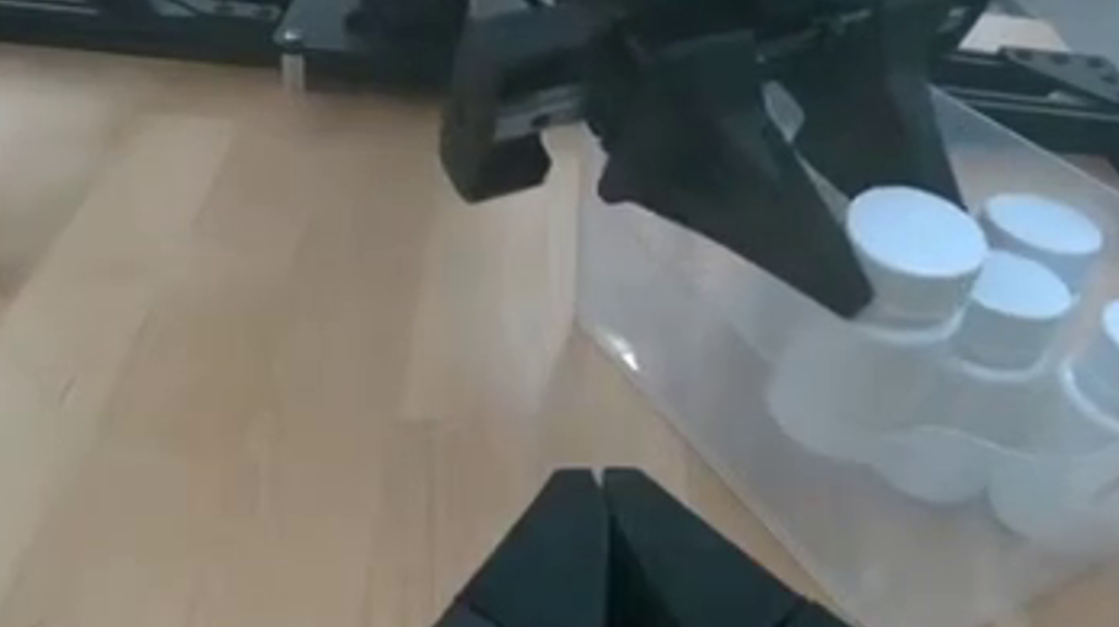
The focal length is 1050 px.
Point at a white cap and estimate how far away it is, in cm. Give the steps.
Pixel: (914, 233)
Edge pixels: (856, 254), (985, 254)
Apparent size = 985 - 856 = 129 px
Physical size ≈ 3.5 cm
Depth = focal length × physical size / apparent size = 1050 × 3.5 / 129 = 28.5 cm
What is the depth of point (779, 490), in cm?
31.3
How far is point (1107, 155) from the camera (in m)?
0.534
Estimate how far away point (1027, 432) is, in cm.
30.2
